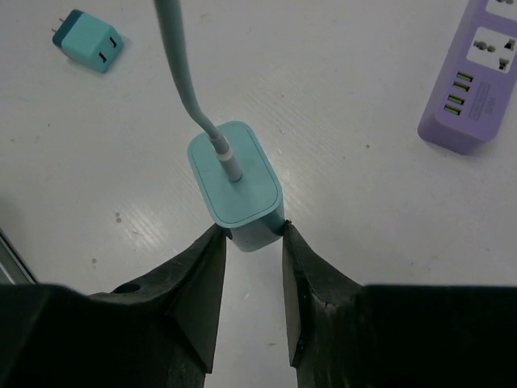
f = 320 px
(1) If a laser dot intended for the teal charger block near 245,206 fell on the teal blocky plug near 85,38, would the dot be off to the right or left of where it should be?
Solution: Left.
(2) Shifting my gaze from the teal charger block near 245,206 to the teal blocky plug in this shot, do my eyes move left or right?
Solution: Left.
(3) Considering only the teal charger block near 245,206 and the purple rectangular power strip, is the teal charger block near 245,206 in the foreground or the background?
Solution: The foreground.
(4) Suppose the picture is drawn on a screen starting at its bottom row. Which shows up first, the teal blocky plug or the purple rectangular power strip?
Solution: The purple rectangular power strip.
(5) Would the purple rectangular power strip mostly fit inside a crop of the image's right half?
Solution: Yes.
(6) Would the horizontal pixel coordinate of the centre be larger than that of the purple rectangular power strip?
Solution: No.
